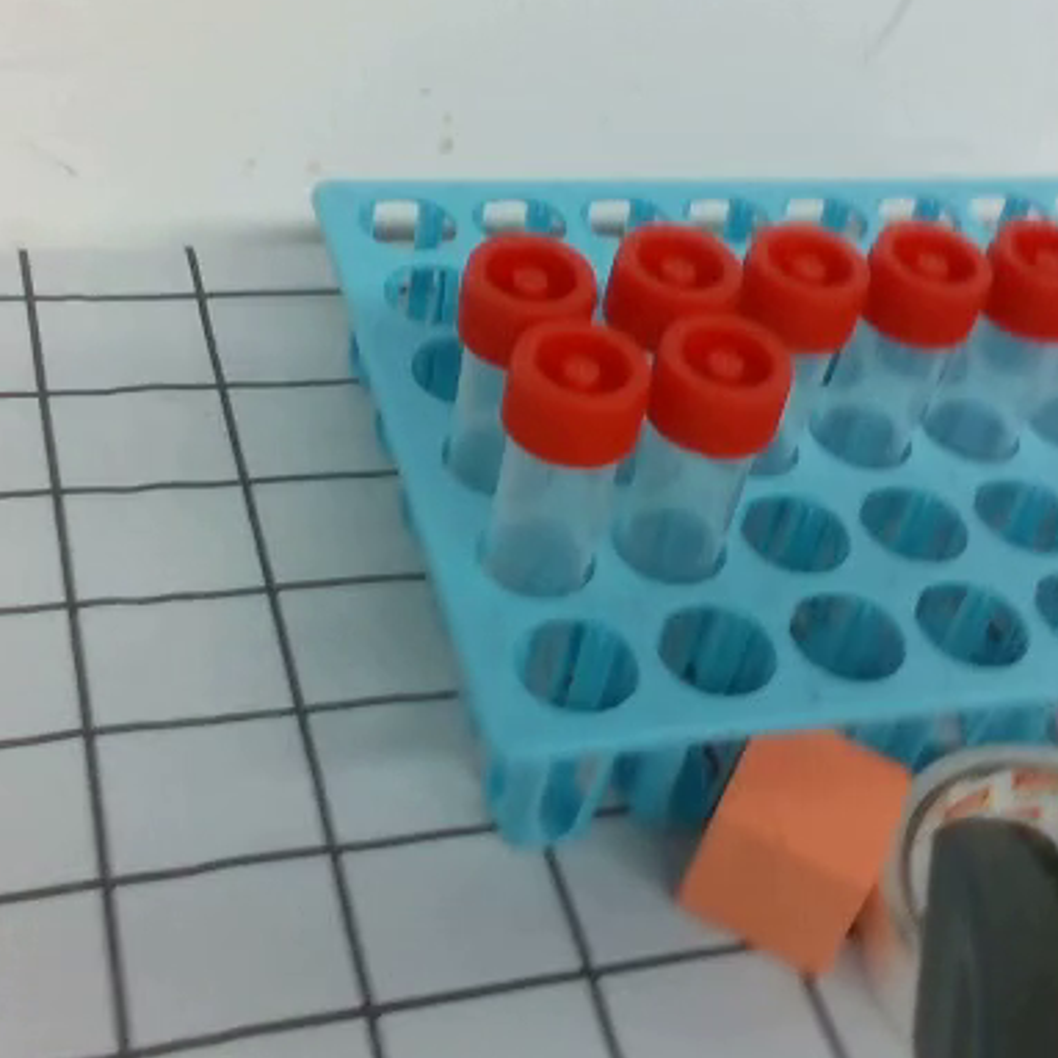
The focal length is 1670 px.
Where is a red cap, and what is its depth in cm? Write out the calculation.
Position in the image: (578, 377)
Edge pixels: (506, 380), (644, 408)
Span in pixels = sqrt((644 - 506)^2 + (408 - 380)^2) = 141 px
Real span ≈ 2.8 cm
Distance = focal length * real span / span in pixels = 1670 * 2.8 / 141 = 33.2 cm
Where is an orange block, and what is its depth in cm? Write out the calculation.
Position in the image: (794, 852)
Edge pixels: (749, 941), (849, 741)
Span in pixels = sqrt((849 - 749)^2 + (941 - 741)^2) = 224 px
Real span ≈ 5.0 cm
Distance = focal length * real span / span in pixels = 1670 * 5.0 / 224 = 37.3 cm
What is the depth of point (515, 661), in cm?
36.2
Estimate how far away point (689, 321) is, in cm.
36.2
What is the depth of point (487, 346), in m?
0.37
